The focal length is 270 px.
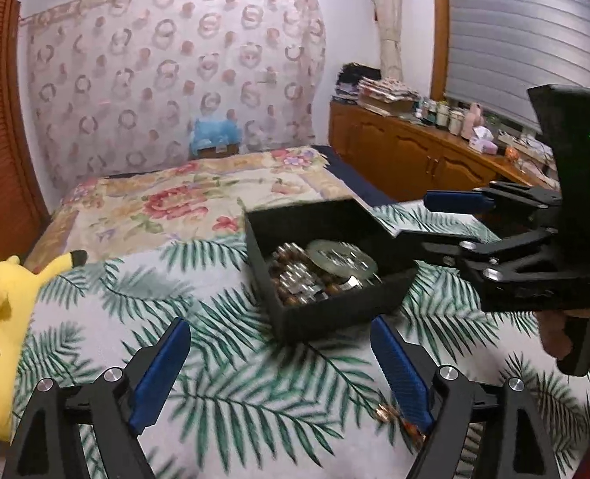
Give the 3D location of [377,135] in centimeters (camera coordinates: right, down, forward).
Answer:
(57.5, -71.7, 167.6)

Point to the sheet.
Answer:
(238,387)

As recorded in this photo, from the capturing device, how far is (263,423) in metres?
0.154

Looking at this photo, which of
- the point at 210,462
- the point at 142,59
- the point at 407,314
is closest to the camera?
the point at 210,462

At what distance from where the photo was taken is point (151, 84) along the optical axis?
4.687 ft

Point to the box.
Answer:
[325,257]

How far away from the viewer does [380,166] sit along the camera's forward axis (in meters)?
1.736

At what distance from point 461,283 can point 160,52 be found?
2.046 meters

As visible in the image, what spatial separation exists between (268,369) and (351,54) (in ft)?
7.895

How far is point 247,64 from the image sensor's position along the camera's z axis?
164.0cm

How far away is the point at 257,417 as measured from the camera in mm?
157

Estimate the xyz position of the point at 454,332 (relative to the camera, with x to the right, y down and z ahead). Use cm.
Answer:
(16.1, 9.1, 22.0)

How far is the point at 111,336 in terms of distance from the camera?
0.192 metres

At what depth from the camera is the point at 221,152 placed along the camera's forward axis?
1750 mm

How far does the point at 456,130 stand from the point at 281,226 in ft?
5.348

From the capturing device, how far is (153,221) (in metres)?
0.859

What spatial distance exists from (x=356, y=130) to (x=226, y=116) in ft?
3.254

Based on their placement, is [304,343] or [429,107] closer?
[304,343]

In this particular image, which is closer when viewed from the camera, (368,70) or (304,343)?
(304,343)
